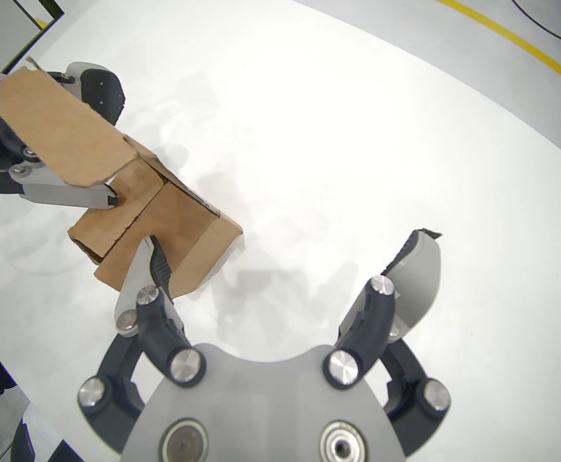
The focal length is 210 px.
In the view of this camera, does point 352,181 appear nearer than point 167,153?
Yes

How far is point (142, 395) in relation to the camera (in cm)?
19.8

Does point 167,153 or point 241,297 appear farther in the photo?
point 167,153

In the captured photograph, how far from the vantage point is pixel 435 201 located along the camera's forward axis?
0.206 m

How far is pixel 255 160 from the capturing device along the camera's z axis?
0.230 meters

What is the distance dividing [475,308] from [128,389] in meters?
0.278

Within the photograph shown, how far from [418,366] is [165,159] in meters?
0.273

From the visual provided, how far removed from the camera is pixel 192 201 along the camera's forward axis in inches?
5.59

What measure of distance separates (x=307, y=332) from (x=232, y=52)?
0.338 m

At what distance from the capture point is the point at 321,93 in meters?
0.237

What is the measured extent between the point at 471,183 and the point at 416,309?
8.74 inches

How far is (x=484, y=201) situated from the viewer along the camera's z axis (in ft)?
0.660

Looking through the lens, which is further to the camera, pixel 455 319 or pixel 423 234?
pixel 455 319

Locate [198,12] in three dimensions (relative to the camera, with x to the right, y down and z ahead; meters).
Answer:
(-0.098, -0.297, 0.275)

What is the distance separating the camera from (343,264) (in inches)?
8.03

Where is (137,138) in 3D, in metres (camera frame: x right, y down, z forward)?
(-0.157, -0.101, 0.248)

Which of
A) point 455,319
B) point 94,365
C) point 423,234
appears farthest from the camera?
point 94,365

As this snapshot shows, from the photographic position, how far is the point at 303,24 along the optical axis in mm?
256

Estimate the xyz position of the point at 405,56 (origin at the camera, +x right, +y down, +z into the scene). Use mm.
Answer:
(168, -205, 236)

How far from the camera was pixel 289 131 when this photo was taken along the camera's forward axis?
0.762ft

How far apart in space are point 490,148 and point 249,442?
33.0 cm

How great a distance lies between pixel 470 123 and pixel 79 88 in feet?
1.284

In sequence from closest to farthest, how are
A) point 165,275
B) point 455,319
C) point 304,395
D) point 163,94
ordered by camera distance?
1. point 304,395
2. point 165,275
3. point 455,319
4. point 163,94
